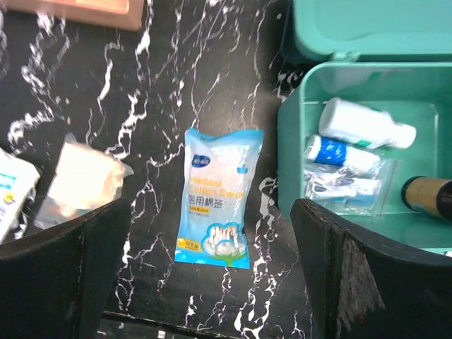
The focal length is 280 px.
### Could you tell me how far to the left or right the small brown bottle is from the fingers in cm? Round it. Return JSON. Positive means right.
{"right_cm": 24}

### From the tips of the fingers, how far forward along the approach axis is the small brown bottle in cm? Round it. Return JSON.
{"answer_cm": 10}

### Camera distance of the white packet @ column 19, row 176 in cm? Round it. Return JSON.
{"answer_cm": 33}

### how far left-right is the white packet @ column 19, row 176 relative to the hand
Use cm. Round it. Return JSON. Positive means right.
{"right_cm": -24}

